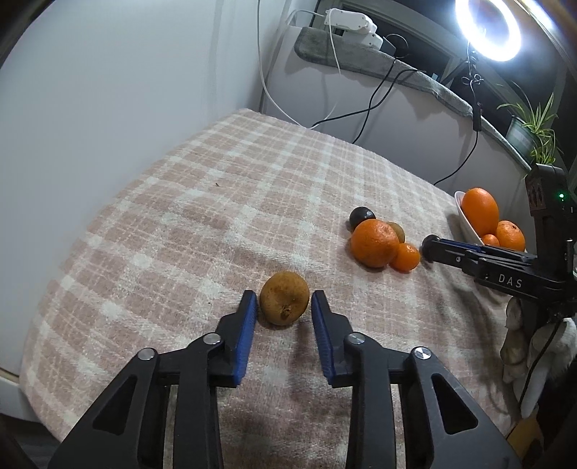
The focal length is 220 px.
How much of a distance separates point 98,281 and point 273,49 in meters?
0.521

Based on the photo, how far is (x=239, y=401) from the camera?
8.5 cm

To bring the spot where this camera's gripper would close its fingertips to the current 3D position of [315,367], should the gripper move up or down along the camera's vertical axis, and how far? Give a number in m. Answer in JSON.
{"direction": "down", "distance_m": 0.035}

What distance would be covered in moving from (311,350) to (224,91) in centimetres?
35.1

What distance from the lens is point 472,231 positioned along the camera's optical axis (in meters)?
0.205

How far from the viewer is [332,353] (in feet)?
0.238

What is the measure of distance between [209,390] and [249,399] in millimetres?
48

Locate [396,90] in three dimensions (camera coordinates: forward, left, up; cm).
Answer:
(36.2, -24.9, 33.1)

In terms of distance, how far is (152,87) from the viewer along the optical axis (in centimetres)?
13.9

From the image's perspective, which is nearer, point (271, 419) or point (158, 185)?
point (271, 419)

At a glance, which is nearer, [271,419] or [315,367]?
[271,419]

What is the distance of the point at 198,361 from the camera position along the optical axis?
0.209 feet

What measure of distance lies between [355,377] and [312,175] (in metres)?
0.212

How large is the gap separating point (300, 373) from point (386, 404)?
0.066 m

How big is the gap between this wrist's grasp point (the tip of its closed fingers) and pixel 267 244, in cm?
4.3

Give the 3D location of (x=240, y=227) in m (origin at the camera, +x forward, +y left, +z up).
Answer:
(0.162, 0.032, 0.009)

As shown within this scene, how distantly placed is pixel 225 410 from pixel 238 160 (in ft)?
0.729

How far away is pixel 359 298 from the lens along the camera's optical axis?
0.145 m

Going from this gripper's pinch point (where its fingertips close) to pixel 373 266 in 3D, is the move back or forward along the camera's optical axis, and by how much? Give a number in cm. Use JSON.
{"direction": "forward", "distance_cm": 3.2}

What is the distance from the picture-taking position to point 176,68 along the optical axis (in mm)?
154

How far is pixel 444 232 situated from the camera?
241 mm

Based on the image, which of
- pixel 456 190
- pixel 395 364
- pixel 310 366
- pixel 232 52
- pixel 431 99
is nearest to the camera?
pixel 395 364

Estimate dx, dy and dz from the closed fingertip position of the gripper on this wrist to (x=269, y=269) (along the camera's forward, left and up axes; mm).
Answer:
(13, 10, 15)

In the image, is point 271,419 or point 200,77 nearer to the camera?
point 271,419

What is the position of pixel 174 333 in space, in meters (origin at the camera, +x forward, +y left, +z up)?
(0.100, 0.058, -0.050)

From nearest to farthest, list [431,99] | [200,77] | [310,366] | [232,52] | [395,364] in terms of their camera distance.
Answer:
[395,364]
[310,366]
[200,77]
[232,52]
[431,99]

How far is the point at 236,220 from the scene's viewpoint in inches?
6.51
